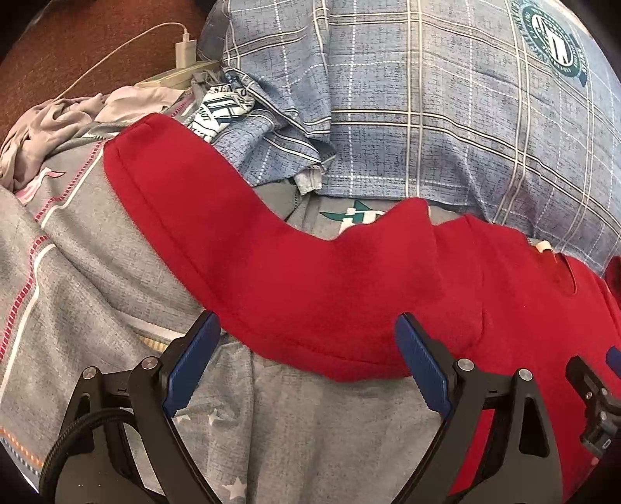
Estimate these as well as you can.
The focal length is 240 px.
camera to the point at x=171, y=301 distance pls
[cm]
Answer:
14.5 centimetres
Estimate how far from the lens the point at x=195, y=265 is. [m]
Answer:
0.162 metres
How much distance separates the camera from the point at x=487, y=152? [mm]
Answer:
204 millimetres
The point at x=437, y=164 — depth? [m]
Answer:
0.239 metres
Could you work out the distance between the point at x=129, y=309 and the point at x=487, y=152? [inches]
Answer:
14.6 inches
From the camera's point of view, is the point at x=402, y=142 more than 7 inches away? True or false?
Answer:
true
